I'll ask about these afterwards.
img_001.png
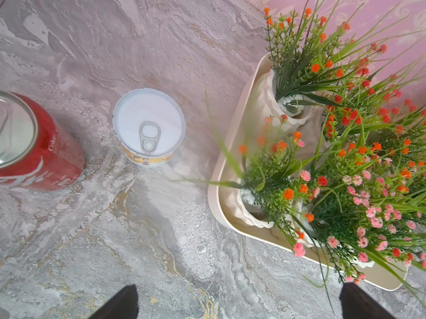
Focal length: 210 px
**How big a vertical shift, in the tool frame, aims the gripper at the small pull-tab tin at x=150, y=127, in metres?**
0.03 m up

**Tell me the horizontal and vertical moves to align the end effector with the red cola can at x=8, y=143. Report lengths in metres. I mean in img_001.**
0.16 m left, then 0.04 m up

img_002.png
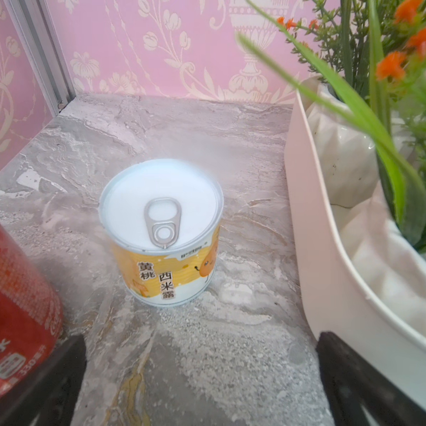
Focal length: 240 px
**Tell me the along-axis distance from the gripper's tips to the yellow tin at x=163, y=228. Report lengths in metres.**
roughly 0.05 m

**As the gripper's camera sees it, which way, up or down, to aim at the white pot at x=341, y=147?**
up

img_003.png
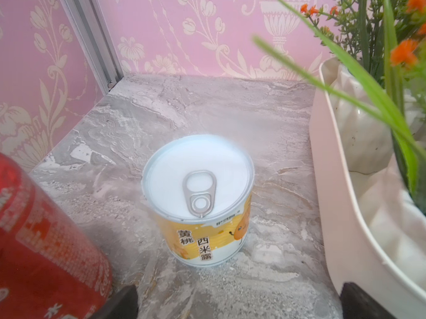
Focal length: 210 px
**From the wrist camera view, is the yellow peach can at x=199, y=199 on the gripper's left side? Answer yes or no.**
yes

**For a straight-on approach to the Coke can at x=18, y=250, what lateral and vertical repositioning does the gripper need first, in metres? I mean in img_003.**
0.09 m left, then 0.03 m up

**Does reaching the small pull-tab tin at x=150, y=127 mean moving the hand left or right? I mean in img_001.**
left

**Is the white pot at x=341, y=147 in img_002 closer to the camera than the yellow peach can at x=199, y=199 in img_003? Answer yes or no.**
no

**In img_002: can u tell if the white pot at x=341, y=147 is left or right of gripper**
right

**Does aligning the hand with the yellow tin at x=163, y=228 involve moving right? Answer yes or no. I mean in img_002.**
no

